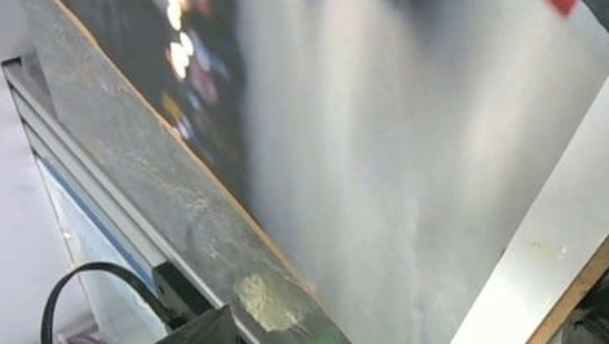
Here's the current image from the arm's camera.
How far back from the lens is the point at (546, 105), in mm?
123 mm
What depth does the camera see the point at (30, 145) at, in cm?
55.8 cm
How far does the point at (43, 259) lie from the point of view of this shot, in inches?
24.7 in
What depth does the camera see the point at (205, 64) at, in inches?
9.4 in
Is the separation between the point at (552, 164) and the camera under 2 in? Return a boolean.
false
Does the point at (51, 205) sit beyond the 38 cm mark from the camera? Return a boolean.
true
